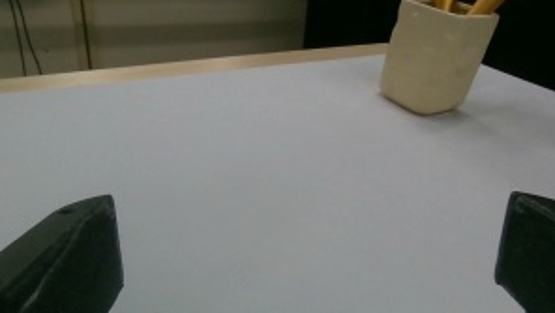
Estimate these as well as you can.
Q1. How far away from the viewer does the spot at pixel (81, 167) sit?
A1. approx. 0.296 m

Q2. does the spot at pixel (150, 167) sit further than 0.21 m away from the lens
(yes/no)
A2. yes

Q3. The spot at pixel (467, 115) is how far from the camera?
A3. approx. 0.482 m

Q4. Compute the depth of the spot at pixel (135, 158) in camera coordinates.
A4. approx. 0.316 m

